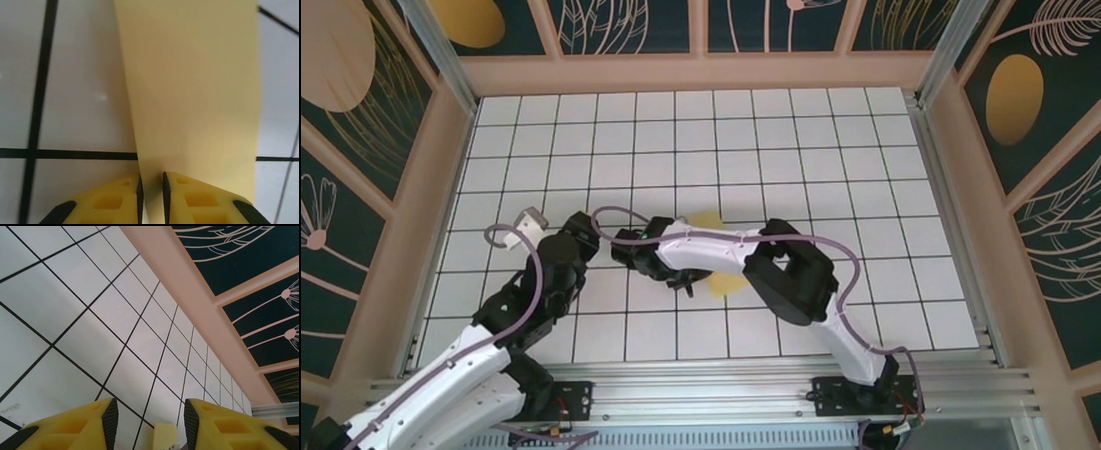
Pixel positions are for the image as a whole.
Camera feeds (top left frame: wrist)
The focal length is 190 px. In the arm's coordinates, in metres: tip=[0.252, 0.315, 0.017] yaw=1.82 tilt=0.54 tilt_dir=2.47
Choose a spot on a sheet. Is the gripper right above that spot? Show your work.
Sheet: pixel (196, 93)
Going straight down, the gripper lands at: (147, 176)
Error right in the picture ≈ 0.031 m
Error up in the picture ≈ 0.043 m
Picture right, in the arm's axes = (cos(yaw), sin(yaw)) = (cos(1.82), sin(1.82)) = (-0.247, 0.969)
Picture up, in the arm's axes = (-sin(yaw), cos(yaw)) = (-0.969, -0.247)
Move = error right × picture right + error up × picture up = 0.031 × (-0.247, 0.969) + 0.043 × (-0.969, -0.247) = (-0.049, 0.019) m
New position = tip + move = (0.252, 0.315) + (-0.049, 0.019) = (0.203, 0.334) m
Distance to move = √((-0.049)² + 0.019²) = 0.053 m
Lined up (within 0.02 m)? 0.053 ≥ 0.02, so no
